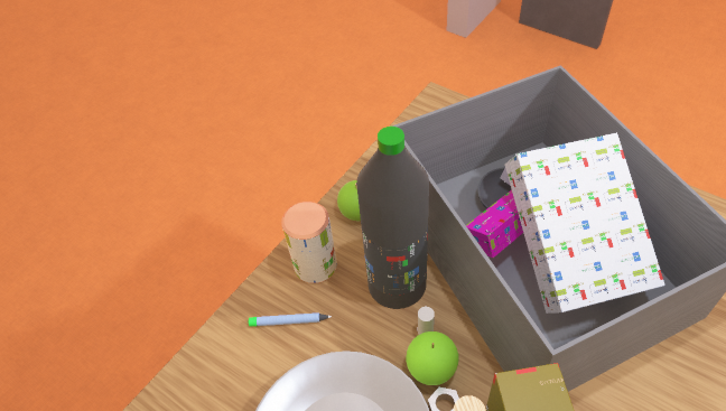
the box @ <583, 223> depth (from camera): 31.0 inches
distance camera to the bottle @ <394, 222>: 28.4 inches
est. distance the surface at <312, 260> to the marker @ <287, 319>: 3.6 inches
the surface at <312, 260> camera range: 34.2 inches
